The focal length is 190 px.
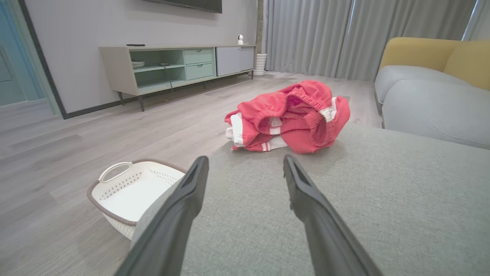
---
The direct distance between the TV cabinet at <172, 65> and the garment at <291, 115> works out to one hundred eighty-one centimetres.
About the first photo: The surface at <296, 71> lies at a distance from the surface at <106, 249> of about three hundred eighty-seven centimetres.
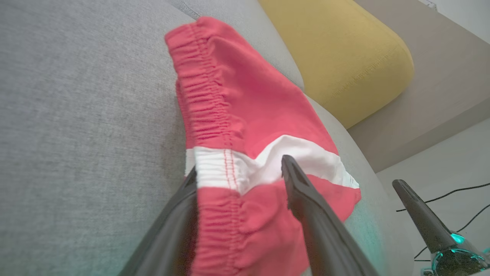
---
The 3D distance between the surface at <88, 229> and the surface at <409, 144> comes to one hundred four centimetres.
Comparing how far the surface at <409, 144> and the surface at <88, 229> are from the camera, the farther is the surface at <409, 144>.
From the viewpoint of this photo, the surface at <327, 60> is seventy-five centimetres away.
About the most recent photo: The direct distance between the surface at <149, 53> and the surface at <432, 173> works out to one hundred sixteen centimetres.
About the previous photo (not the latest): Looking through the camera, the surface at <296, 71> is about three hundred sixty-six centimetres away.
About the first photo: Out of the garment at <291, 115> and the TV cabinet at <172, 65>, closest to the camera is the garment.
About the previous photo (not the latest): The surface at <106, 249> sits fifty-four centimetres from the camera.
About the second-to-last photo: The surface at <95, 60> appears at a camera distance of one hundred forty-eight centimetres.
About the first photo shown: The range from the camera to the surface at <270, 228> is twenty-one centimetres.
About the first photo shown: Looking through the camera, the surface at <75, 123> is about one hundred thirty-nine centimetres away.
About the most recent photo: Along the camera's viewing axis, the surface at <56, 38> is eleven centimetres out.
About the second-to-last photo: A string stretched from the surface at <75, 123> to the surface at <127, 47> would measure seventy centimetres.
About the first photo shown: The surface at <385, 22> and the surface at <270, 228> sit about three hundred eighty-six centimetres from each other.
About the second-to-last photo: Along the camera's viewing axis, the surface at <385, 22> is two hundred seventy-four centimetres out.
